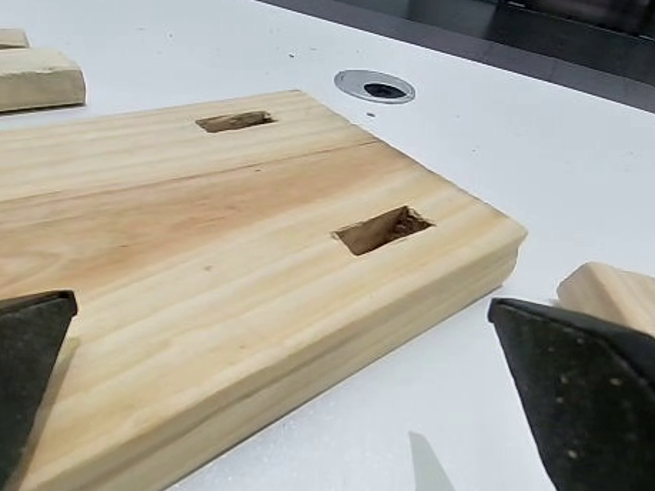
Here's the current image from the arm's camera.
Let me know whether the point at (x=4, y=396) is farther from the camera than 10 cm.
no
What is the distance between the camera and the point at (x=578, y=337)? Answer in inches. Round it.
I'd say 3 in.
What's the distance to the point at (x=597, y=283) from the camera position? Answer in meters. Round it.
The point at (x=597, y=283) sits about 0.15 m away.
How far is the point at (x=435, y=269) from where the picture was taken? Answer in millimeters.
It's roughly 132 mm from the lens.
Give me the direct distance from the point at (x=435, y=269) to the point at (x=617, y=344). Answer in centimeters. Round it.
Looks like 7 cm.
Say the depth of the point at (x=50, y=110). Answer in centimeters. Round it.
Its depth is about 22 cm.
